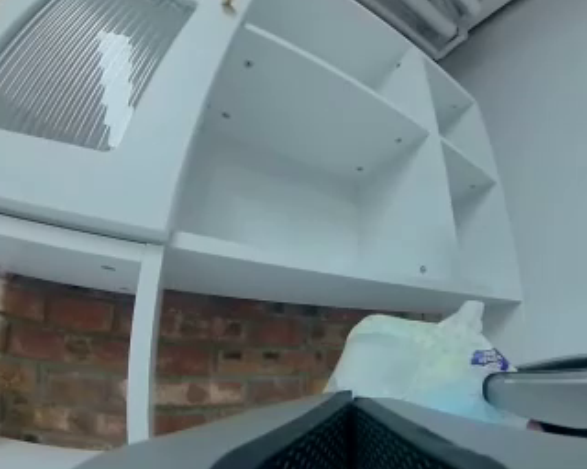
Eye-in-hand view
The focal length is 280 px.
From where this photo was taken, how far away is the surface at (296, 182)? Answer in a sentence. The surface at (296, 182) lies at roughly 61.1 cm from the camera.
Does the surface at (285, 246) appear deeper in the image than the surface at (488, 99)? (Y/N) N
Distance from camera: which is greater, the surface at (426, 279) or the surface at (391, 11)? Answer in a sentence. Comparing the surface at (426, 279) with the surface at (391, 11), the object at greater depth is the surface at (391, 11).
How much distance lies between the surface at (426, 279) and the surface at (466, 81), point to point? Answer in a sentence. The surface at (426, 279) and the surface at (466, 81) are 129.8 cm apart.
